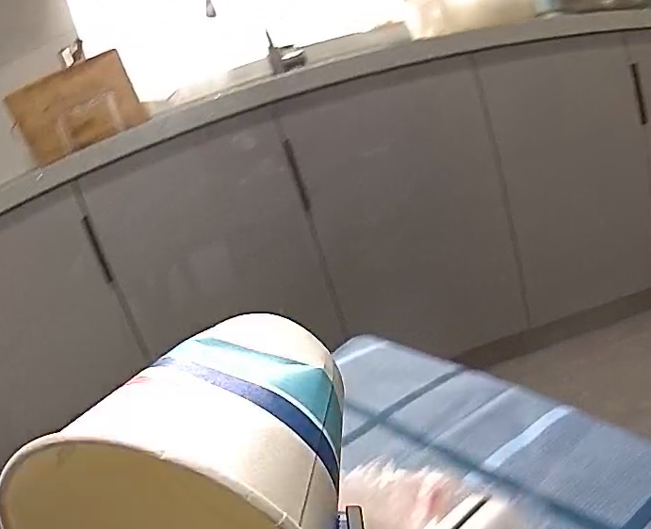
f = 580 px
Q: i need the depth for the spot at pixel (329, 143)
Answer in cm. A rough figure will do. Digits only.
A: 117
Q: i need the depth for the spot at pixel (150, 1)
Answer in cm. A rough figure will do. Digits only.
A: 155
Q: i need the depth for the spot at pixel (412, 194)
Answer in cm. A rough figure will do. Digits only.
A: 121
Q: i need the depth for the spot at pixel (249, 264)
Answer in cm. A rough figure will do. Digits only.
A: 121
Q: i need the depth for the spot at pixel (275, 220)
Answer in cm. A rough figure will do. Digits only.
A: 119
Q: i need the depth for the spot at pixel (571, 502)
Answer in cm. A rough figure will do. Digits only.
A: 28
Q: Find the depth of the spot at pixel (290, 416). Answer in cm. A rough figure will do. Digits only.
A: 12
